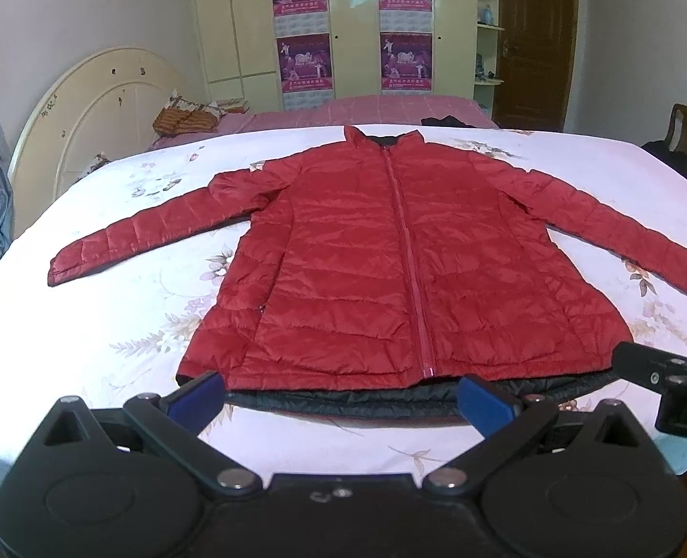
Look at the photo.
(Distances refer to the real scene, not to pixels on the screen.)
Point (571, 421) and point (77, 83) are 165.4 cm apart.
Point (134, 417) and point (266, 185) are 53.0 cm apart.
Point (92, 36) and point (255, 111) are 151.7 cm apart.
Point (77, 83) is at a depth of 97.6 cm.
The camera is separated from point (92, 36) by 102.6 cm.
For point (266, 185) versus point (522, 75), the deeper object is point (522, 75).
Point (255, 111) appears at a camera distance of 246.2 cm.
The camera sees point (571, 421) at a depth of 8.0 cm.
